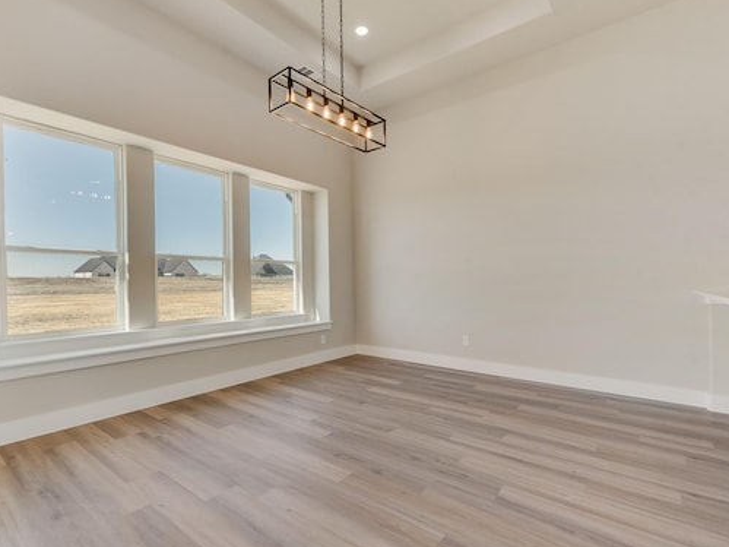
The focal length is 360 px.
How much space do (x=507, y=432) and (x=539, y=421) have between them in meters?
0.38

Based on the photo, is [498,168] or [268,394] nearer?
[268,394]

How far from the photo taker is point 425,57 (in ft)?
13.9

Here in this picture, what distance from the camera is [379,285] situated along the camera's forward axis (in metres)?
5.36

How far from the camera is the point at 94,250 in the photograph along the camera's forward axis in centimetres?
312

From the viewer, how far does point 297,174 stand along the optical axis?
4.73 metres

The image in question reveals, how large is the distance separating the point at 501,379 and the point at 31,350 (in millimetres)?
4478

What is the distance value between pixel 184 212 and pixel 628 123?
455 centimetres

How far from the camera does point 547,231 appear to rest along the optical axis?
13.2 feet

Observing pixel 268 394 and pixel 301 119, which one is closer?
pixel 268 394

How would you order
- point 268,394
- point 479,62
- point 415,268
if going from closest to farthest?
point 268,394, point 479,62, point 415,268

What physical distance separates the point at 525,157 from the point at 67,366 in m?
4.82

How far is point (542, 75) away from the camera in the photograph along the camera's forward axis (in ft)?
13.2

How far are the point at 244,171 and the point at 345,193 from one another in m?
1.68

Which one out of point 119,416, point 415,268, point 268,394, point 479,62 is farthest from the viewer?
point 415,268

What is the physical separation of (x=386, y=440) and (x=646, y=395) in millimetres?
2632

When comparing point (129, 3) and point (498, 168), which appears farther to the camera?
point (498, 168)

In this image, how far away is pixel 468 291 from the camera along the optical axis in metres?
4.53

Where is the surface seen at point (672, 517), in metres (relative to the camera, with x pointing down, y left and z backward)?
(1.16, -1.46, -1.76)

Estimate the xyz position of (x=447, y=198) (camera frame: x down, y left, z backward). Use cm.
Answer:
(-96, -105, -470)

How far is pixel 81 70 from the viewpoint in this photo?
2829 millimetres

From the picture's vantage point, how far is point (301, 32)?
3.94 meters

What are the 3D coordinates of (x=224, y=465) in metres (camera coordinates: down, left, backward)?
(1.20, 0.88, -2.15)
